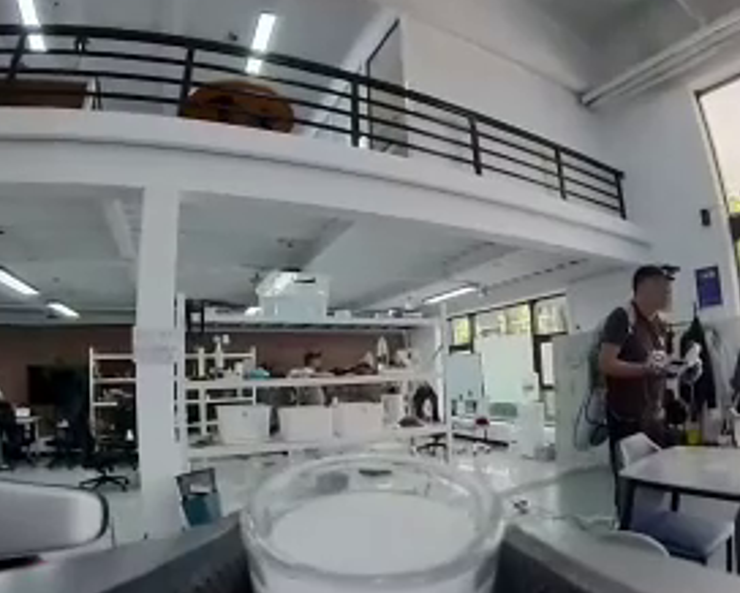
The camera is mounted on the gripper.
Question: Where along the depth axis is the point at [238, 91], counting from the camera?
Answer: About 10.4 feet.

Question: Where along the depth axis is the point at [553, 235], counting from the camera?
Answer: About 13.1 feet.

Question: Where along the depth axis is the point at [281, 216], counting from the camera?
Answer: About 12.6 feet.

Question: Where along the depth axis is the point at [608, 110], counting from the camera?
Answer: About 17.4 feet.

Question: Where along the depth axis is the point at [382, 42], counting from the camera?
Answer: About 15.4 feet.

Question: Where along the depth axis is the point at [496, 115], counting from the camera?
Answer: About 14.7 feet.

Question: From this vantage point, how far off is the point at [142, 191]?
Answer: That's 8.1 feet.

